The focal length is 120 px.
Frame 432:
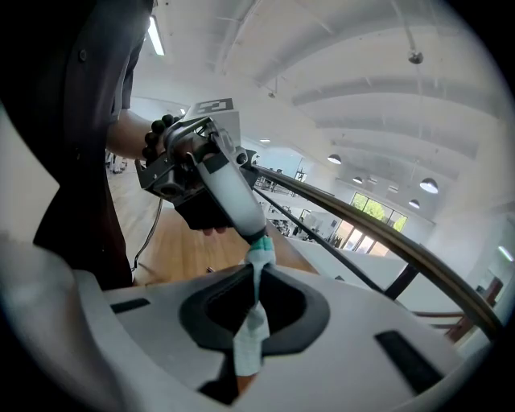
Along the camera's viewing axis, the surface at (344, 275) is 155 cm out.
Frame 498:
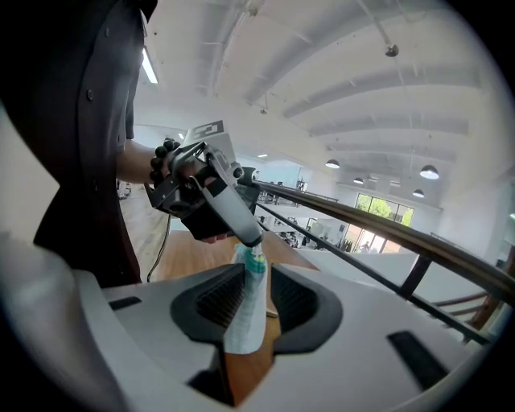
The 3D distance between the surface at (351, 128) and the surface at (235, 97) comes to 409 cm.
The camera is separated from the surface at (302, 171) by 585 cm.
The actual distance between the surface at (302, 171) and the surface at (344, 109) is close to 345 cm.
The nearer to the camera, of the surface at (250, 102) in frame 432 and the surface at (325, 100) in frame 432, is the surface at (325, 100) in frame 432.
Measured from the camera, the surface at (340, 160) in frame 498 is 570 cm away.
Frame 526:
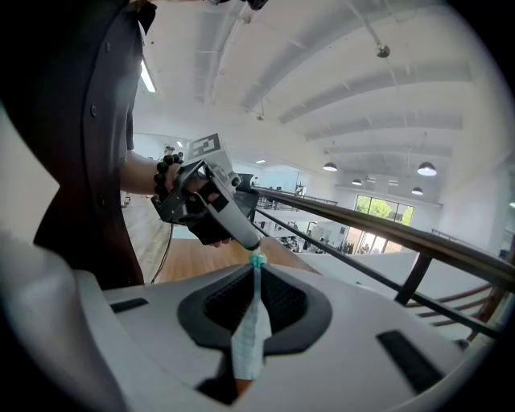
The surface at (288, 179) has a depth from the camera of 603 cm.
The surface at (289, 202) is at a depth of 87 cm.
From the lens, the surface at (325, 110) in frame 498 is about 302 cm away.
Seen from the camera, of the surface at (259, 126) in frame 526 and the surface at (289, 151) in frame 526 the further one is the surface at (289, 151) in frame 526.
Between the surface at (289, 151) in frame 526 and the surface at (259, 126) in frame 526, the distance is 167 cm.
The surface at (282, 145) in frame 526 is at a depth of 478 cm.
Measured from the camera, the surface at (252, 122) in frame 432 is 396 cm away.
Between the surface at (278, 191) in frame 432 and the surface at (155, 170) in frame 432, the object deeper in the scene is the surface at (278, 191) in frame 432.
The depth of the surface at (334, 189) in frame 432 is 631 cm.
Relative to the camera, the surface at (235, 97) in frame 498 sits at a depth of 327 cm.
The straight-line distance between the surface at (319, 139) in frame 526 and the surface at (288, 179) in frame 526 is 245 cm.
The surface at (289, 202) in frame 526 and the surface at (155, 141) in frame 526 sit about 563 cm from each other.
